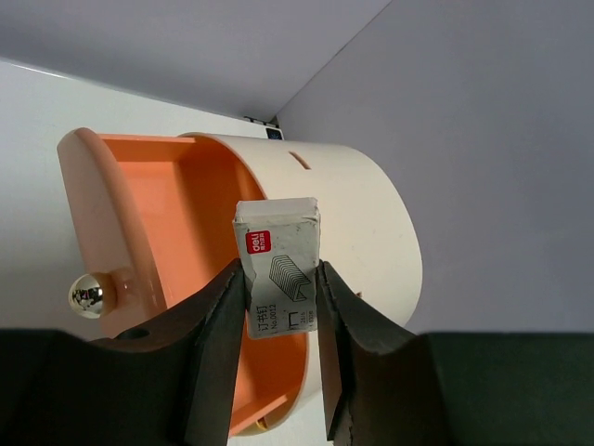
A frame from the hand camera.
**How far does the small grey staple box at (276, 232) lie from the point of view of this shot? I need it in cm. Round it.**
13 cm

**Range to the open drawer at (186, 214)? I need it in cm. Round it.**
26 cm

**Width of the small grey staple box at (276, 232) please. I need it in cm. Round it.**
3 cm

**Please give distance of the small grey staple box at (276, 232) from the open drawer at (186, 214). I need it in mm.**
151 mm

